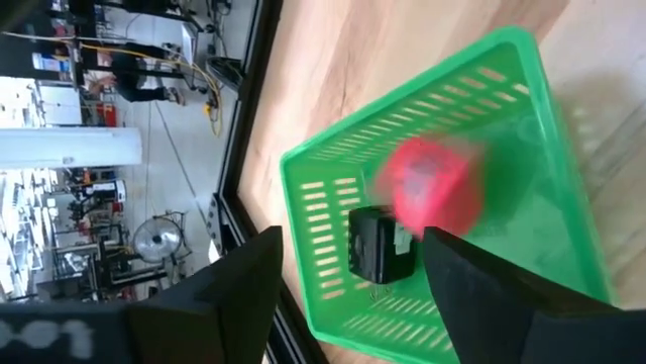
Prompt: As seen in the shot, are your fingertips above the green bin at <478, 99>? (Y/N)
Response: N

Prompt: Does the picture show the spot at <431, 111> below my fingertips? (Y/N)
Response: N

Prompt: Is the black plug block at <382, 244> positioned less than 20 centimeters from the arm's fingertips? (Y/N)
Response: Y

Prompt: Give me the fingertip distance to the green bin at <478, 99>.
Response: 8.5 centimeters

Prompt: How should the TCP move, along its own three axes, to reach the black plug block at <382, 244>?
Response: 2.3 centimeters right / 4.2 centimeters down / 7.1 centimeters forward

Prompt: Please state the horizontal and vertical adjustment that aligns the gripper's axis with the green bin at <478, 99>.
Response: 5.6 centimeters right / 4.2 centimeters up

